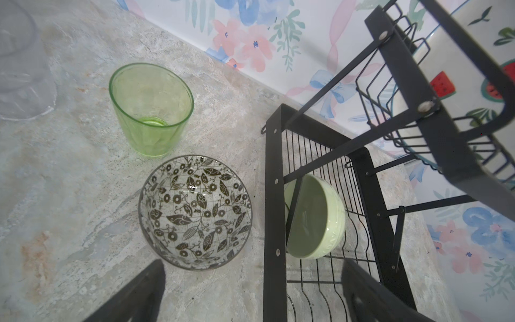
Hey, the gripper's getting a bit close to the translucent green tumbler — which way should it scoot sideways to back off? right
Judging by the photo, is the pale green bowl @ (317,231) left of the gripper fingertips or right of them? right
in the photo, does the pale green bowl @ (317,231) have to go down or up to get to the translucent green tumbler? up
